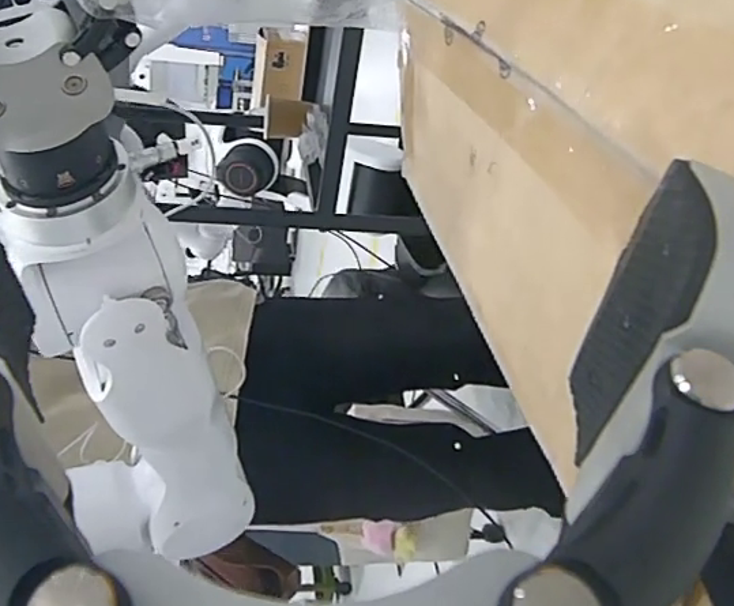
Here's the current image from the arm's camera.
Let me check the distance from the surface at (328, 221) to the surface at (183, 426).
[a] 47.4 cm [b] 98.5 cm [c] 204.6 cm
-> [a]
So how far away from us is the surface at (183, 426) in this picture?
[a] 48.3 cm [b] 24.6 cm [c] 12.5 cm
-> [a]
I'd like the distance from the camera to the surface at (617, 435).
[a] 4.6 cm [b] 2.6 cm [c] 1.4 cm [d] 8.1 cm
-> [d]
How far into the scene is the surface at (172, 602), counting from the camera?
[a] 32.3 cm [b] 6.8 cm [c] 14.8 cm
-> [b]
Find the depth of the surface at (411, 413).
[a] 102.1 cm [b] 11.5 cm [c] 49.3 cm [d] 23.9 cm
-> [a]
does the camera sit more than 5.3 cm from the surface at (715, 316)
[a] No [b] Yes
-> [b]
